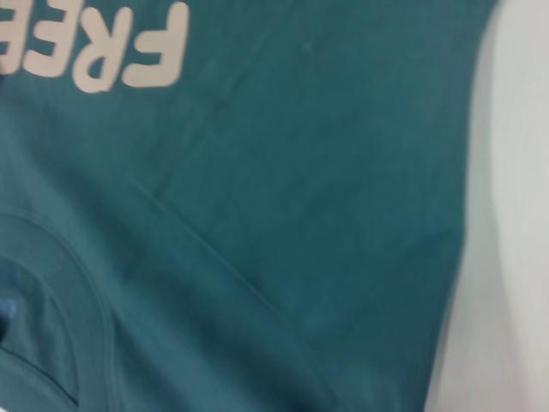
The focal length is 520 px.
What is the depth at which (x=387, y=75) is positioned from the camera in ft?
0.82

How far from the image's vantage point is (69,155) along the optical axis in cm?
30.7

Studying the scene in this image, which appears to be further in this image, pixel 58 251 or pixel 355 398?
pixel 58 251

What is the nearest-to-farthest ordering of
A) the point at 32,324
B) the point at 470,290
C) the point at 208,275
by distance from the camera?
the point at 470,290, the point at 208,275, the point at 32,324

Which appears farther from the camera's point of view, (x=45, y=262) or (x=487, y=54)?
(x=45, y=262)

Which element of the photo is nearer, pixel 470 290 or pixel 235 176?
pixel 470 290

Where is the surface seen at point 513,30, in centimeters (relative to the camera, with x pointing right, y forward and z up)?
(10.4, 23.3, 7.9)

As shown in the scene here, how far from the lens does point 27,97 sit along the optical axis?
1.077ft

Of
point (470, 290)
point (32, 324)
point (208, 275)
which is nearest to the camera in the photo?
point (470, 290)

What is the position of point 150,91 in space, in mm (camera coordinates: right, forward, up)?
(-73, 295, 66)

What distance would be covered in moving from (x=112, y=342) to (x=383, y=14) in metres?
0.22

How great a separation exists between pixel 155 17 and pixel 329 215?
157 millimetres

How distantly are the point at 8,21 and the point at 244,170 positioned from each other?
210 mm

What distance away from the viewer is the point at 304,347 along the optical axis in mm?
243

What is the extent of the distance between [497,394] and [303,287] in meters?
0.09

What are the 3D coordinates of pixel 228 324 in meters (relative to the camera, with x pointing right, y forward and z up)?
(-0.025, 0.257, -0.058)

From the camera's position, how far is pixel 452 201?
0.759ft

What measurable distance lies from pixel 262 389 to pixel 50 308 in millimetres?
143

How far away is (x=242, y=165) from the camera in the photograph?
268mm

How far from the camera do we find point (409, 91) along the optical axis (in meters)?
0.24

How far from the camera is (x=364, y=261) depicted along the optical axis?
23.9 centimetres

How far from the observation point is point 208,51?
0.28 meters

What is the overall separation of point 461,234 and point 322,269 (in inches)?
2.53
